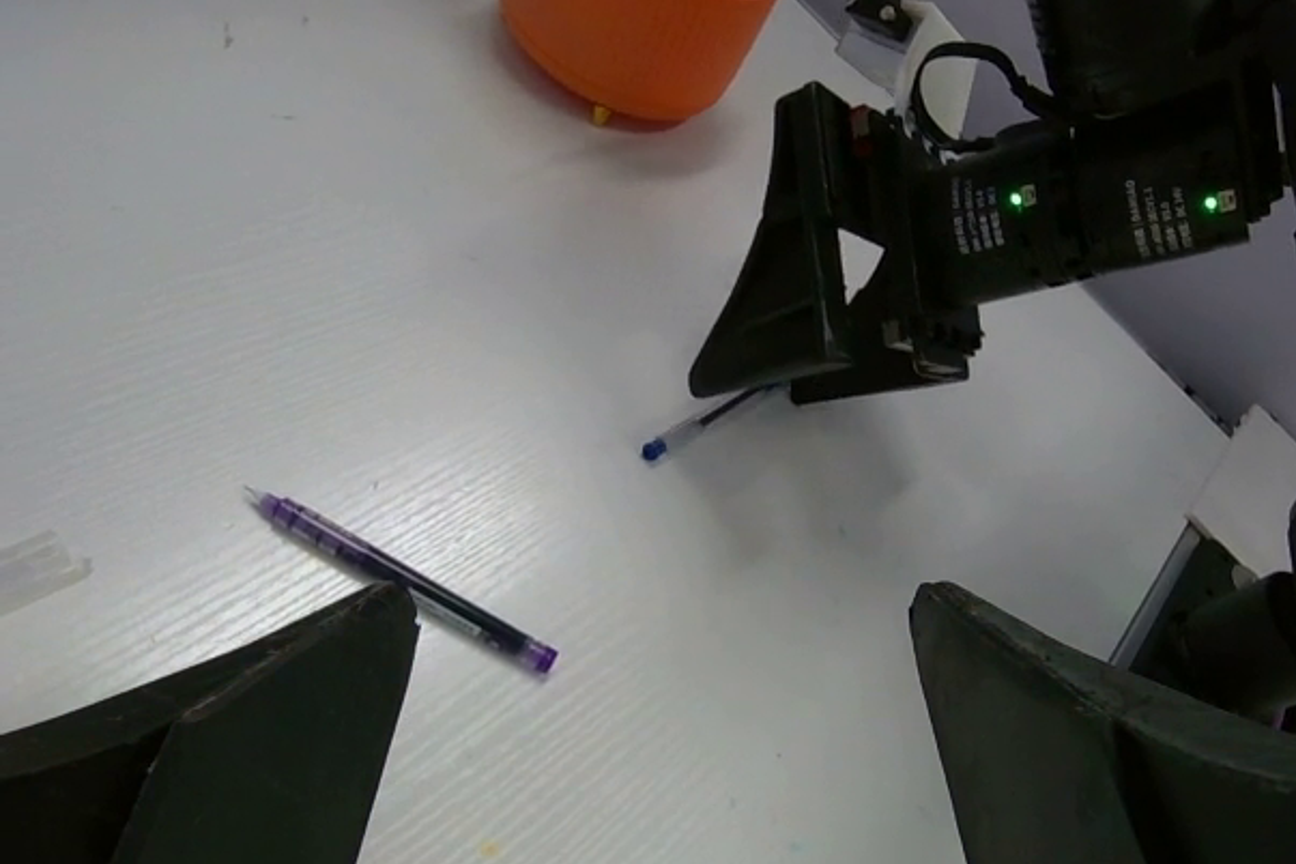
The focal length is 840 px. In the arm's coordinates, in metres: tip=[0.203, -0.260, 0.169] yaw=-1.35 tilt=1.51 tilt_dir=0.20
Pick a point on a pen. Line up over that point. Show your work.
Pen: pixel (284, 514)
Where the gripper would land: (479, 818)
Gap right in the picture ≈ -0.081 m
Gap up in the picture ≈ 0.089 m
Picture right, in the arm's axes = (cos(yaw), sin(yaw)) = (cos(-1.35), sin(-1.35)) = (0.219, -0.976)
Picture up, in the arm's axes = (-sin(yaw), cos(yaw)) = (0.976, 0.219)
Move = gap right × picture right + gap up × picture up = -0.081 × (0.219, -0.976) + 0.089 × (0.976, 0.219) = (0.069, 0.099) m
Target = tip + move = (0.203, -0.260) + (0.069, 0.099) = (0.272, -0.161) m
Length of the move = √(0.069² + 0.099²) = 0.121 m
Lined up before the move (within 0.02 m)? 0.121 ≥ 0.02, so no
